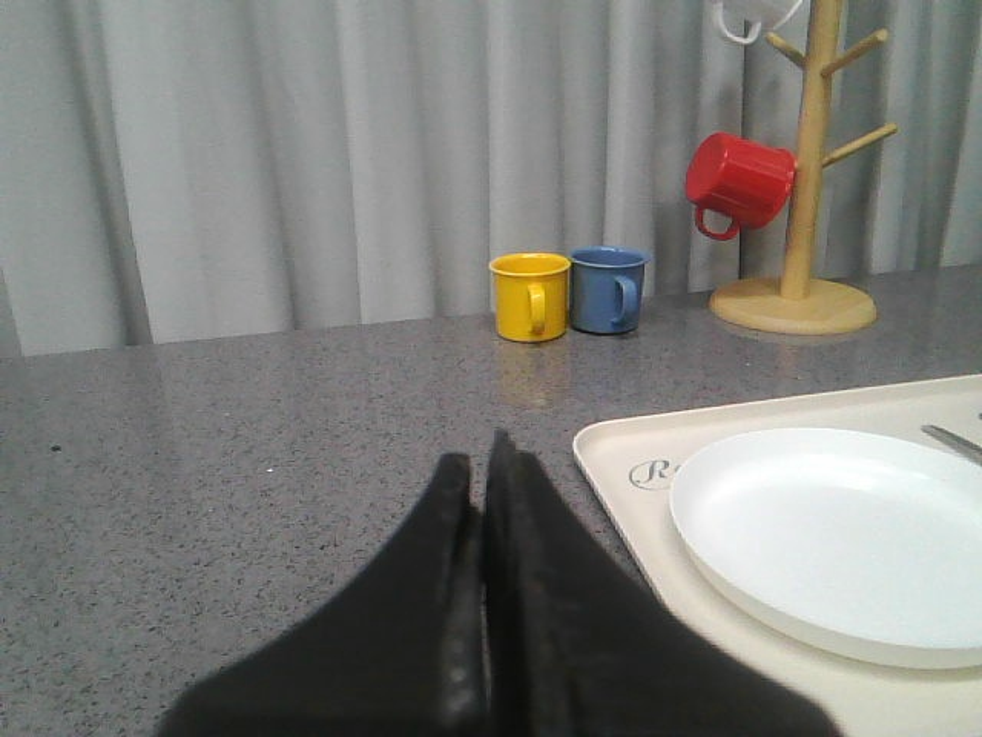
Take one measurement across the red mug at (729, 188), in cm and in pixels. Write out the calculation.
Actual size ≈ 9.2 cm
Edges: (686, 176), (783, 203)
Size in pixels = √((783 − 686)² + (203 − 176)²) = 101 px
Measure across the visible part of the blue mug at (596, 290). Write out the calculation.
Actual size ≈ 6.6 cm
Edges: (571, 290), (642, 290)
Size in pixels = 642 − 571 = 71 px
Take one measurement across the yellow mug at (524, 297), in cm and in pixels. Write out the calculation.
Actual size ≈ 6.5 cm
Edges: (496, 297), (566, 297)
Size in pixels = 566 − 496 = 70 px
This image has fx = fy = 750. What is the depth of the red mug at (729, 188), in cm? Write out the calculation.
Depth = focal length × actual size ÷ size in pixels = 750 × 9.2 ÷ 101 = 68.3 cm
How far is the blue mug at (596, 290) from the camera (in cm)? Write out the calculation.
Depth = focal length × actual size ÷ size in pixels = 750 × 6.6 ÷ 71 = 69.7 cm
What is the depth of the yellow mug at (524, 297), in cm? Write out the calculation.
Depth = focal length × actual size ÷ size in pixels = 750 × 6.5 ÷ 70 = 69.6 cm
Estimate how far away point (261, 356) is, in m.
0.691
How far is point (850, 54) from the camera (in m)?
0.624
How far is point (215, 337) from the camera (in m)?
0.742
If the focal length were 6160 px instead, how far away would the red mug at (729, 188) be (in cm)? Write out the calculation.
Depth = focal length × actual size ÷ size in pixels = 6160 × 9.2 ÷ 101 = 561.1 cm
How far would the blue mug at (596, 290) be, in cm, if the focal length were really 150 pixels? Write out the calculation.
Depth = focal length × actual size ÷ size in pixels = 150 × 6.6 ÷ 71 = 13.9 cm
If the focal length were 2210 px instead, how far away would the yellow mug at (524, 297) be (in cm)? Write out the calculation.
Depth = focal length × actual size ÷ size in pixels = 2210 × 6.5 ÷ 70 = 205.2 cm
